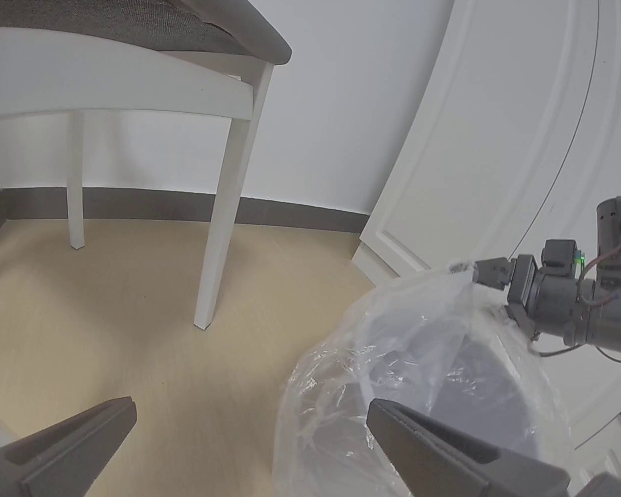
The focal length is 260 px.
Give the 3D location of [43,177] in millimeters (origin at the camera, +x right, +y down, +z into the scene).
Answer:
(-654, -209, 424)

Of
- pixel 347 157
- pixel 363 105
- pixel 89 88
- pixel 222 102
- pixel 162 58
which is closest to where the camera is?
pixel 89 88

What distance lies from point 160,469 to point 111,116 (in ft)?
2.36

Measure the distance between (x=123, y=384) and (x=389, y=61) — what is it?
3.544 ft

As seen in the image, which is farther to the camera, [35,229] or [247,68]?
[35,229]

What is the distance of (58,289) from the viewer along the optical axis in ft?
1.08

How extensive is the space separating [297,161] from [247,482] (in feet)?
2.66

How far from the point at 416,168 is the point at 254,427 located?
28.01 inches

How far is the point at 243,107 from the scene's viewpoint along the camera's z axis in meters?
0.25

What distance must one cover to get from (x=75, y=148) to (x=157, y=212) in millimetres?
323

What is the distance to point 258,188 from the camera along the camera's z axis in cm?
79.9

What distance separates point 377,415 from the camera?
3.44 inches

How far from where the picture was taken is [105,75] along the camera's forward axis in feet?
0.29

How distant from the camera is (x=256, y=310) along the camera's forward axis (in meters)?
0.52

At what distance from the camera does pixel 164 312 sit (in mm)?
412

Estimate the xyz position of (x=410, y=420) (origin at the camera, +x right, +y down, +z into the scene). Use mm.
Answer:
(36, 55, 75)

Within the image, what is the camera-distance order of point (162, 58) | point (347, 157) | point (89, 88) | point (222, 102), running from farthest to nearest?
point (347, 157) > point (222, 102) > point (162, 58) > point (89, 88)

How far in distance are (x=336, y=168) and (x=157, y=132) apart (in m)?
0.58

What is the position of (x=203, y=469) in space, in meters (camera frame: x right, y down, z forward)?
(-0.118, 0.274, 0.229)

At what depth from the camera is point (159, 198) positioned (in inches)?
25.14

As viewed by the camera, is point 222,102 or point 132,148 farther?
point 132,148

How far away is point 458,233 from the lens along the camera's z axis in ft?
1.98

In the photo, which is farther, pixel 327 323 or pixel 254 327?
pixel 327 323
